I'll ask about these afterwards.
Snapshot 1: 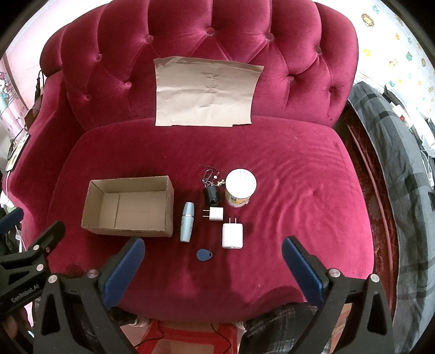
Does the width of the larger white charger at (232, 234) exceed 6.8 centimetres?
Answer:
no
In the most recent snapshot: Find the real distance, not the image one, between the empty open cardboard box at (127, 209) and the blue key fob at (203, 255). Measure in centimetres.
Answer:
21.7 centimetres
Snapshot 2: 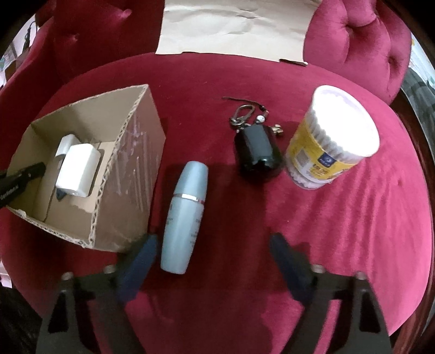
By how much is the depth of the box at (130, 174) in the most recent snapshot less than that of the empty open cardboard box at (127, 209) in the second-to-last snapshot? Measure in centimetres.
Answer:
27.8 centimetres
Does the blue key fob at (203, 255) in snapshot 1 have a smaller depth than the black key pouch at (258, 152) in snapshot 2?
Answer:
no
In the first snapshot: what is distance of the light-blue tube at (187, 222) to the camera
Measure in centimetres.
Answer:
35.3 centimetres
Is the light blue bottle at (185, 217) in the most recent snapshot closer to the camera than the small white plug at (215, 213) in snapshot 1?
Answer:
yes
